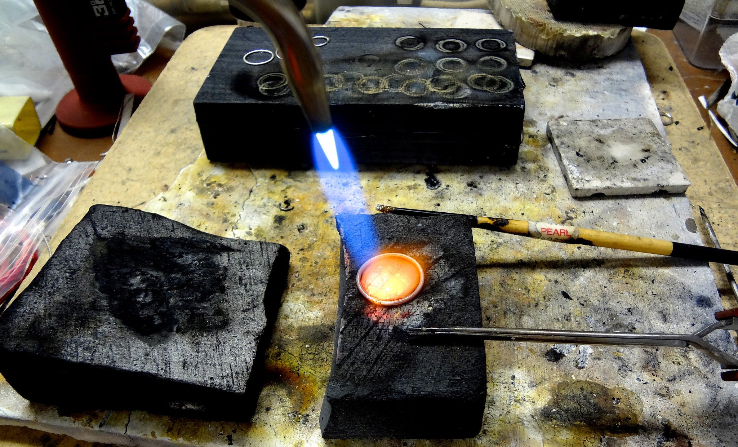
Input: How far is the speckled stone tile from me, looking through this camera?
Output: 34.5cm
Input: Tell me how long the speckled stone tile is, end to end.
Output: 6.9cm
Input: The black charcoal block located at (x=371, y=98) — how long is it?
Output: 17.0cm
